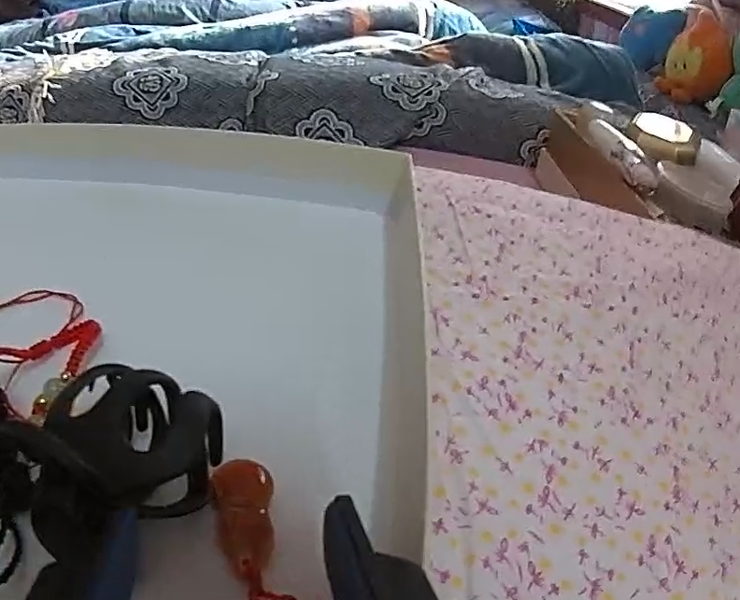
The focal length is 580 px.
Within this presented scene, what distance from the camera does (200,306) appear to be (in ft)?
0.695

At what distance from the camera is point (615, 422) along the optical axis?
20.4 cm

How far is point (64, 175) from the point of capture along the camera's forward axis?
0.273m

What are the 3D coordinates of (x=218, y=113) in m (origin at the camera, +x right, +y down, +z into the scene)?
(-0.154, -0.203, 0.581)

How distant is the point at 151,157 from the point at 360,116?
34.5 centimetres

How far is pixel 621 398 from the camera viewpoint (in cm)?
21.4

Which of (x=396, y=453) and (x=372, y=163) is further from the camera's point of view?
(x=372, y=163)

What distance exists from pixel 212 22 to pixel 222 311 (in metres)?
1.265

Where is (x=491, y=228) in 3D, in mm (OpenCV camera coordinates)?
(65, -38, 298)

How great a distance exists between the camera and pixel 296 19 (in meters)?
1.122

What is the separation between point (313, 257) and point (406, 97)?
394 millimetres

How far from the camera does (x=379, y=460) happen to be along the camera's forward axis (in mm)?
168

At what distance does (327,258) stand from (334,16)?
107.0 cm

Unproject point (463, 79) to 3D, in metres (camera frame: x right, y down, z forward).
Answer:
(0.118, -0.251, 0.625)

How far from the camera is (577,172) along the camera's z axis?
0.510 m

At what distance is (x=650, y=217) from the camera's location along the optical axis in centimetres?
39.5

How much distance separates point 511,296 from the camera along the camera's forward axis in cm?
25.4

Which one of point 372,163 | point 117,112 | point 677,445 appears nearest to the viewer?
point 677,445

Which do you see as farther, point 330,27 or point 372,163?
point 330,27

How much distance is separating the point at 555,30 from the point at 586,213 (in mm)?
1625

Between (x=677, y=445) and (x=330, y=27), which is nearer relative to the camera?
(x=677, y=445)

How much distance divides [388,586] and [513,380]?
13.7cm

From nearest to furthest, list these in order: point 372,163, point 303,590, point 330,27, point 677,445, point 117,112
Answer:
point 303,590, point 677,445, point 372,163, point 117,112, point 330,27
